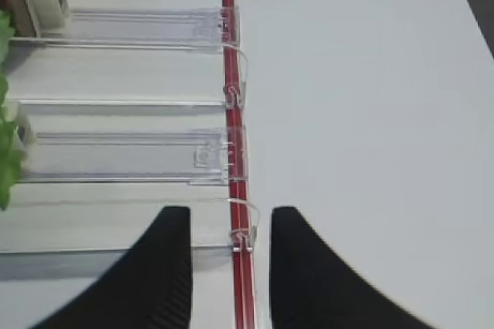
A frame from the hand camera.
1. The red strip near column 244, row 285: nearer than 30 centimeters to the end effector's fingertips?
Yep
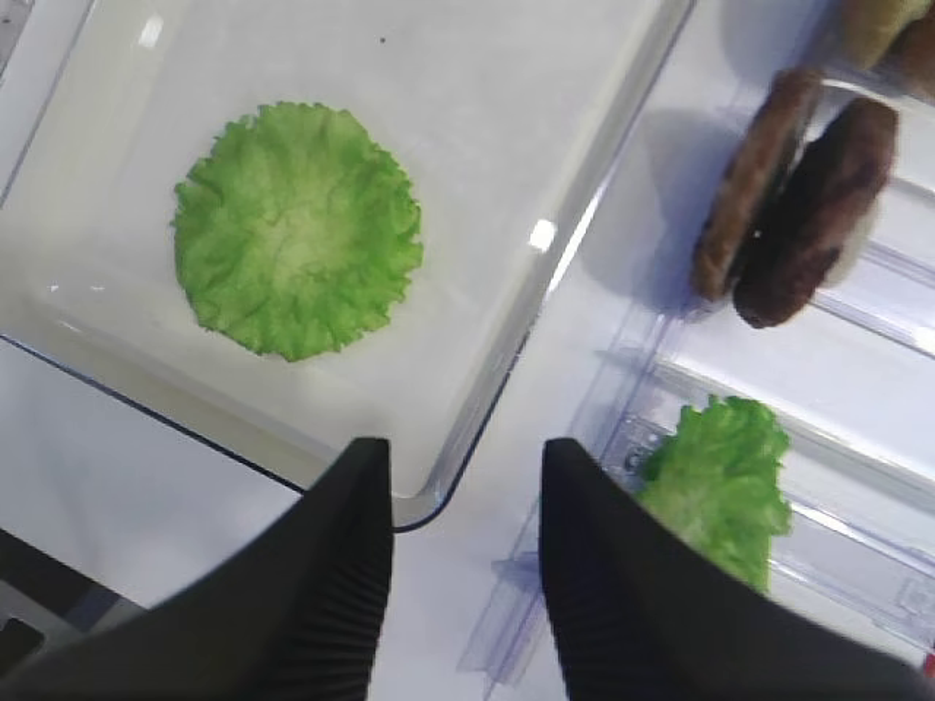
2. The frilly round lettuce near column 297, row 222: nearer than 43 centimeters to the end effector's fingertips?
Yep
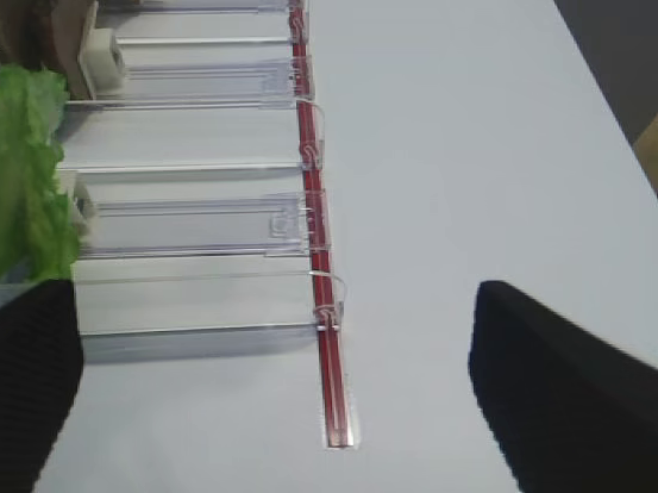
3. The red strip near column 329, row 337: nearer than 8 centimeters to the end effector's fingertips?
Nope
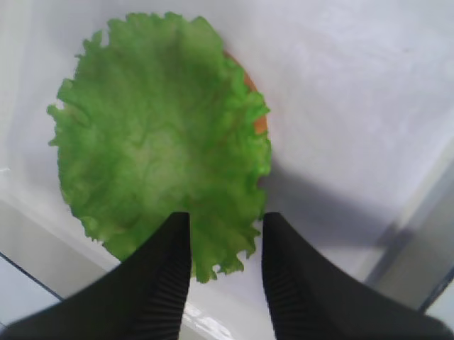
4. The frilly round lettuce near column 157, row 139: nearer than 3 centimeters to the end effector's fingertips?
Nope
